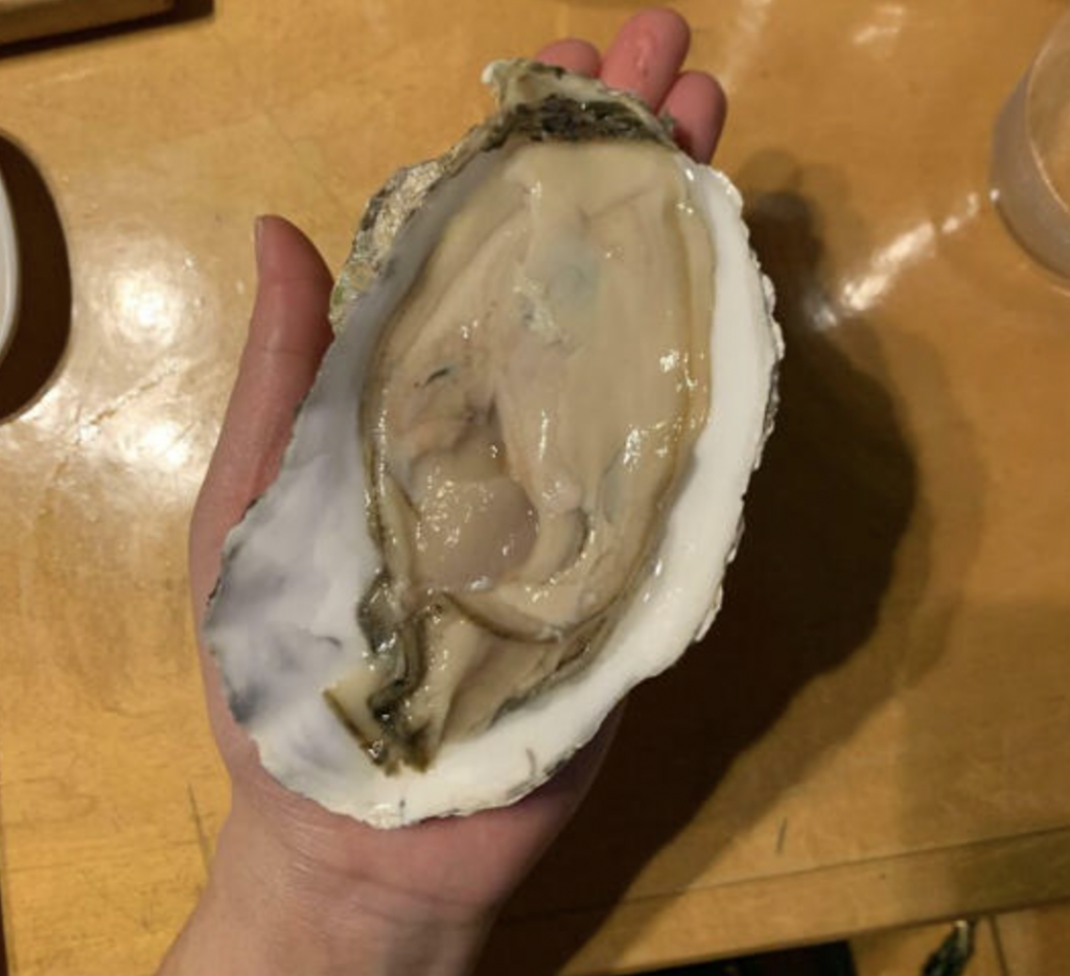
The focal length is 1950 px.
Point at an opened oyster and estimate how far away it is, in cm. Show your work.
Position in the image: (504, 462)
Edges: (349, 810), (654, 120)
Apparent size = sqrt((654 - 349)^2 + (810 - 120)^2) = 754 px
True size ≈ 15.6 cm
Distance = focal length * true size / apparent size = 1950 * 15.6 / 754 = 40.3 cm
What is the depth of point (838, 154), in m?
0.505
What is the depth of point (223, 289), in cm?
51.5
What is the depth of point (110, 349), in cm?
51.5
